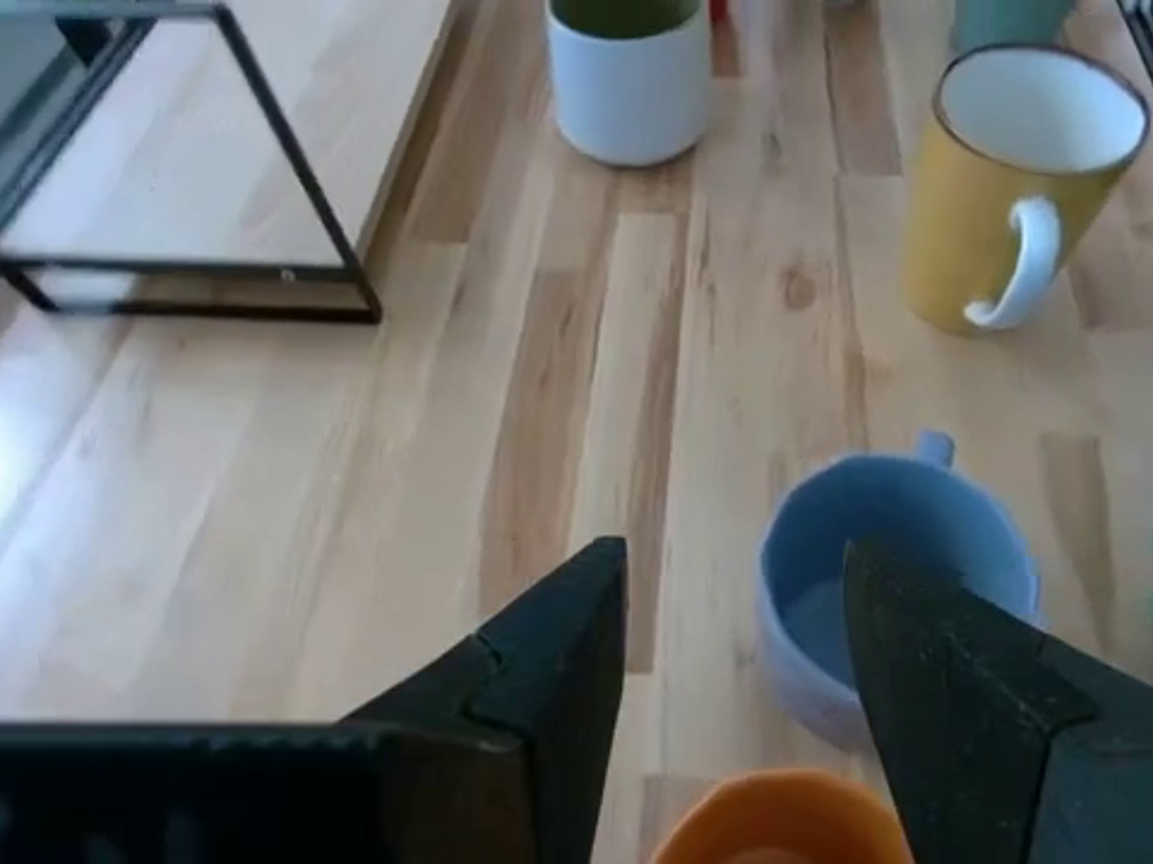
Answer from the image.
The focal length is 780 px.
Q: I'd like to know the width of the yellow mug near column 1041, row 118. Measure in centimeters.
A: 8.2cm
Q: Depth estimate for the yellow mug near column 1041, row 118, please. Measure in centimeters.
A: 37.8cm
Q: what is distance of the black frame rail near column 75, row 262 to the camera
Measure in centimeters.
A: 40.6cm
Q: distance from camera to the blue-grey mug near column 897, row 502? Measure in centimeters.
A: 28.3cm
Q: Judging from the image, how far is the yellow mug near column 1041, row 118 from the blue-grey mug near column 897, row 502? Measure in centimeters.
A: 22.6cm
